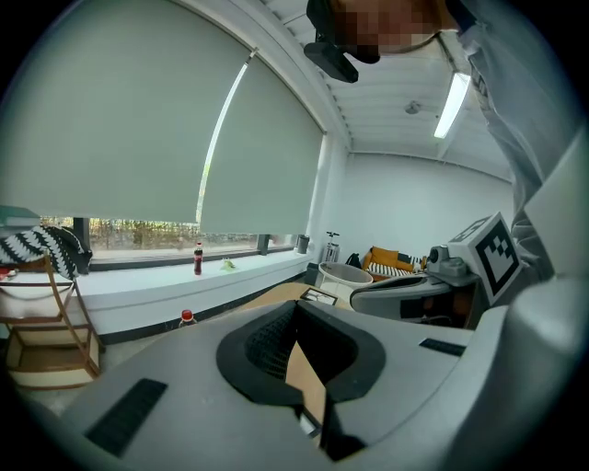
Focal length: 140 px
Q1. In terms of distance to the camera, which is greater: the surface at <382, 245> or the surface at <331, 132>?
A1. the surface at <382, 245>

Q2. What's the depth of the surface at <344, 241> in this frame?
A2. 3.24 m

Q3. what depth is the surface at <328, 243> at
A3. 2.91 m

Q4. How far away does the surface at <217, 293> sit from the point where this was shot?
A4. 1.04 m

